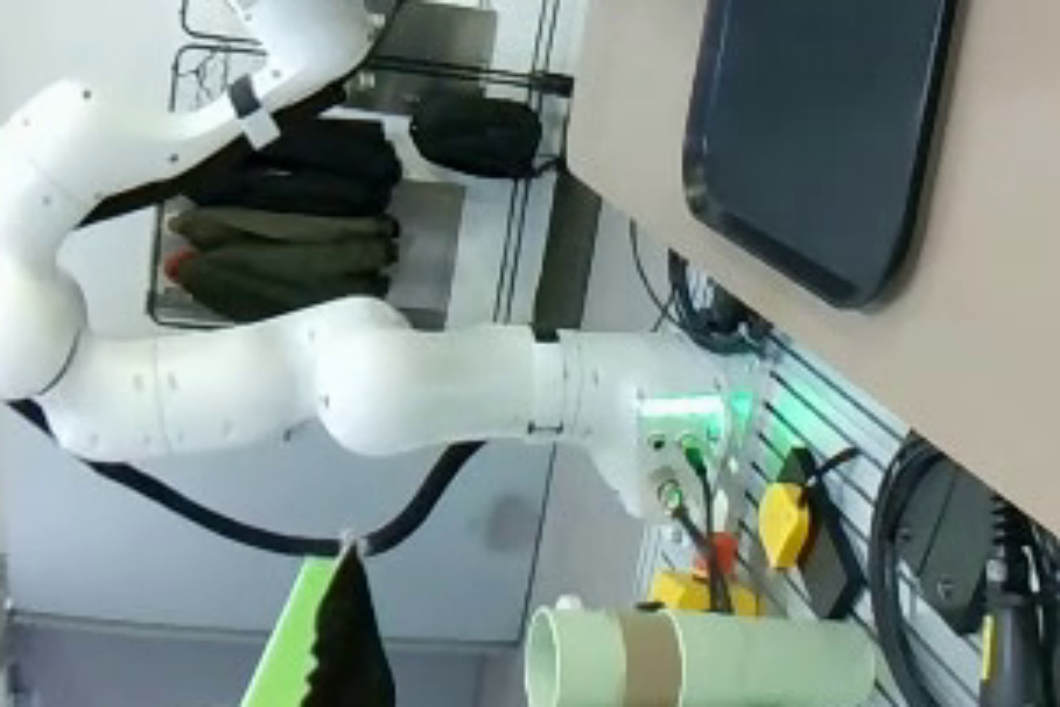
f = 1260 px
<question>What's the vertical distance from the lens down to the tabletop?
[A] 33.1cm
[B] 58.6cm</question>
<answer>A</answer>
